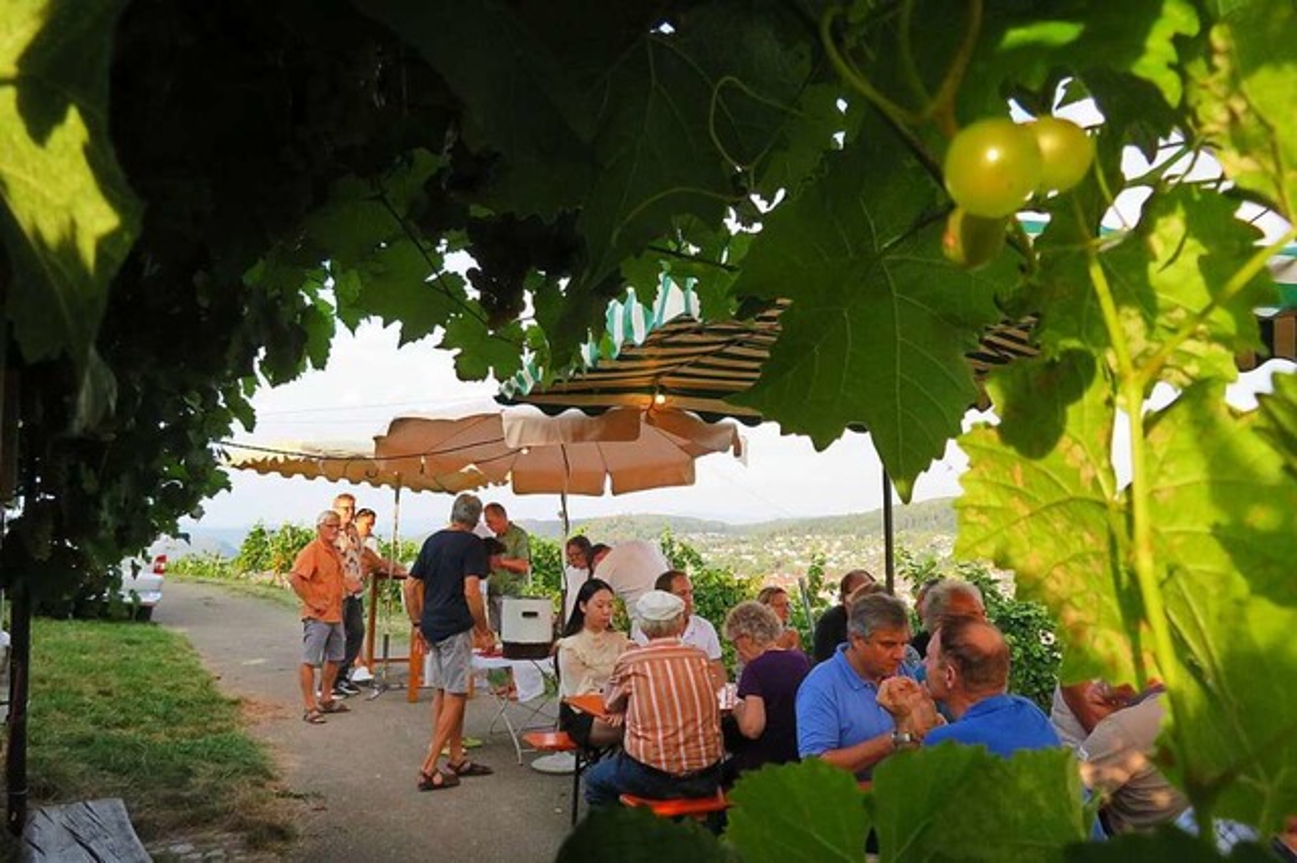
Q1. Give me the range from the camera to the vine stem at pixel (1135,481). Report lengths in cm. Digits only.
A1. 32.2

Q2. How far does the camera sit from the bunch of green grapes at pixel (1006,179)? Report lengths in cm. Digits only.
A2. 31.5

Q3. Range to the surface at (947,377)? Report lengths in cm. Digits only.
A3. 39.0

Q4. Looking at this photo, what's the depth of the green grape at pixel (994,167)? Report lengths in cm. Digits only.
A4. 31.5

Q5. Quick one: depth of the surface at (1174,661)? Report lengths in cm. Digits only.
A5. 32.0

